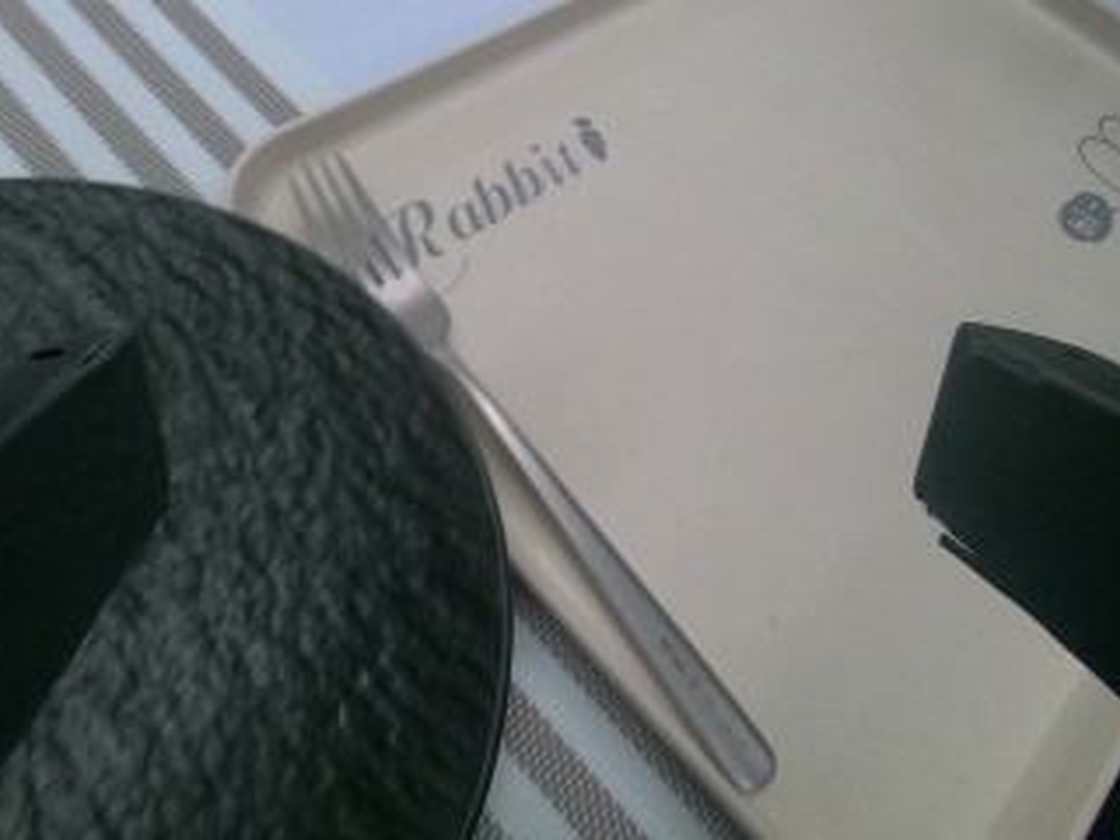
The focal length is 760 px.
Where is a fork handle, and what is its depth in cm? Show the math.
Location: (712, 712)
Edge pixels: (442, 354), (766, 785)
Apparent size = √((766 − 442)² + (785 − 354)²) = 539 px
True size ≈ 12.9 cm
Distance = focal length × true size / apparent size = 760 × 12.9 / 539 = 18.2 cm
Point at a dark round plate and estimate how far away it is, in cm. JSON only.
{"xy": [274, 708], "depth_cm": 14.7}
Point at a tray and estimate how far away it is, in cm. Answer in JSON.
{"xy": [719, 194], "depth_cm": 25.2}
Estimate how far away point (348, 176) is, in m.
0.232
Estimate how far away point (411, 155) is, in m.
0.241
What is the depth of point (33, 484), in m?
0.065
